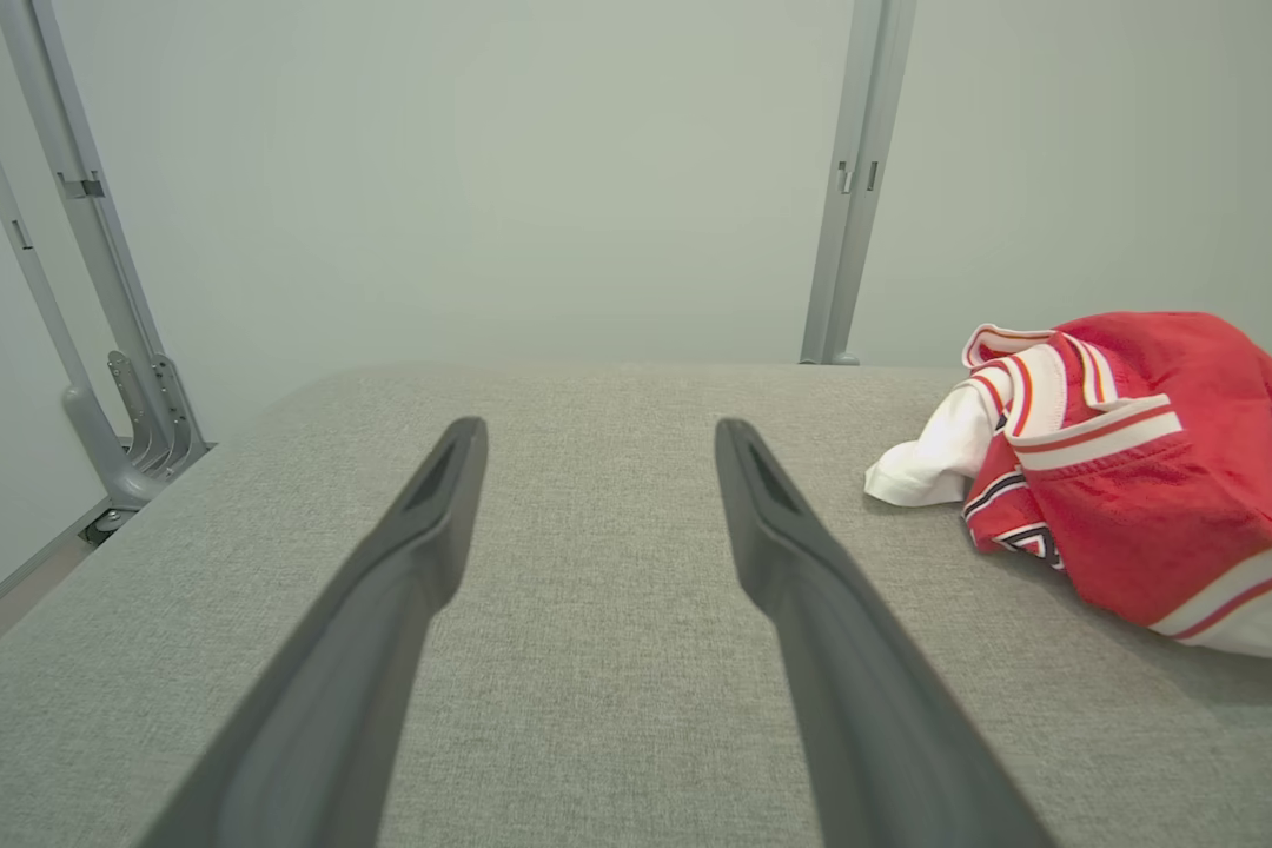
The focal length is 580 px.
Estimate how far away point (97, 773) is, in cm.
20.7
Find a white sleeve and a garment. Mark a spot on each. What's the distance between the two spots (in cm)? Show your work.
White sleeve: at (915, 478), depth: about 29.5 cm
Garment: at (1155, 461), depth: about 21.9 cm
Gap in the image plane: about 5.8 cm
Depth gap = 29.5 - 21.9 = 7.6 cm
Total distance = sqrt(gap in the image plane^2 + depth gap^2) = sqrt(5.8^2 + 7.6^2) = 9.6 cm
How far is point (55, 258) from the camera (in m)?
0.750
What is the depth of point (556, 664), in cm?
23.9
